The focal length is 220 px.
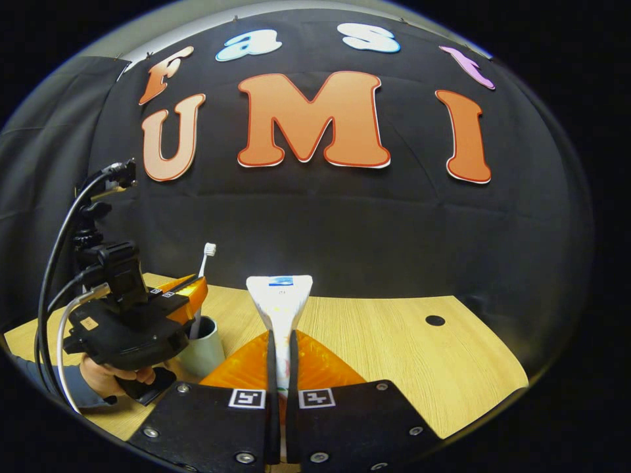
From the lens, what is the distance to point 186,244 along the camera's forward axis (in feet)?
1.866

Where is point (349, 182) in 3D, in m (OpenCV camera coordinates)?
(0.080, -0.140, 0.464)

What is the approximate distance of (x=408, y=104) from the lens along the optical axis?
37.8 cm

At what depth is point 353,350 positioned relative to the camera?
1.115 ft

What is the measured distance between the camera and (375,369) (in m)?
0.284

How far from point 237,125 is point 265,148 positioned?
0.371 feet

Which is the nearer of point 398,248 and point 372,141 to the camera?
point 372,141

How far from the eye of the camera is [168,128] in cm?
46.5

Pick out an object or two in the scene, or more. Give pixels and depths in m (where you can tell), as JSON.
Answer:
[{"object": "pale cup", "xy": [202, 344], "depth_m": 0.215}, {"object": "white toothpaste", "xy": [279, 309]}, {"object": "white toothbrush", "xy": [210, 249]}, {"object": "wooden desktop", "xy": [415, 367], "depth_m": 0.274}]

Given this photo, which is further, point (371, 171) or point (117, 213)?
point (117, 213)

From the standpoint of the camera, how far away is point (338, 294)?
56.0cm

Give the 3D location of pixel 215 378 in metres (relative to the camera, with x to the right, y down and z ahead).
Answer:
(-0.043, 0.077, 0.069)

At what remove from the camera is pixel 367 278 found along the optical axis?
536mm

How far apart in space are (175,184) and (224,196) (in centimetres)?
18.8

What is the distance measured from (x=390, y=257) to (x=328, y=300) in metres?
0.207

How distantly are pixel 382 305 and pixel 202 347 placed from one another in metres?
0.445

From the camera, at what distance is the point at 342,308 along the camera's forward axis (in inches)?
19.69
